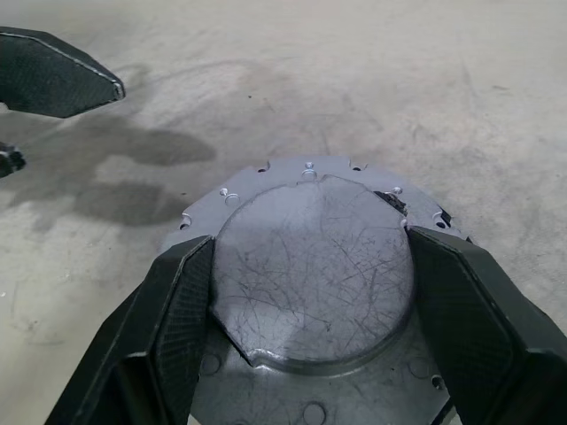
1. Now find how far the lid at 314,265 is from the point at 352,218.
1.9 cm
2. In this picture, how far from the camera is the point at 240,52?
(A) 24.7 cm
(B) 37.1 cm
(A)
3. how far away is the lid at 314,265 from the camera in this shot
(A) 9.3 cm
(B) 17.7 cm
(A)
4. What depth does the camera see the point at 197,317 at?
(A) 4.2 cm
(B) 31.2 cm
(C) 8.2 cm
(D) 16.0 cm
(C)
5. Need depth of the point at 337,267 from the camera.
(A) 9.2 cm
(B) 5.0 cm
(A)
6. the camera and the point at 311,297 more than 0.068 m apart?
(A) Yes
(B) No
(A)
